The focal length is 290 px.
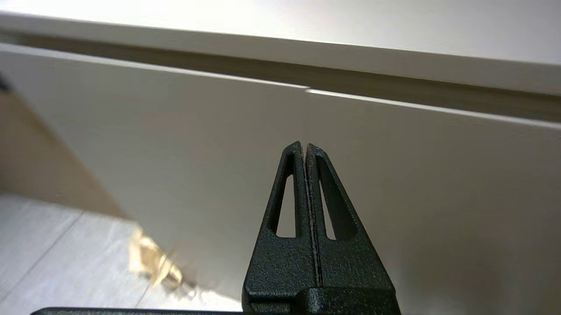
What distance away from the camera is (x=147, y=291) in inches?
32.67

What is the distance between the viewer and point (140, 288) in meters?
0.839

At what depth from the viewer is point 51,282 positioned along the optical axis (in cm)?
88.5

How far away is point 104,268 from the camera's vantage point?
0.897 metres

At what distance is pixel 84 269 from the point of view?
90.1 centimetres

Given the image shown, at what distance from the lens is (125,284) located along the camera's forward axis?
0.853m

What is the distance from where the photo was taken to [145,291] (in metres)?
0.831
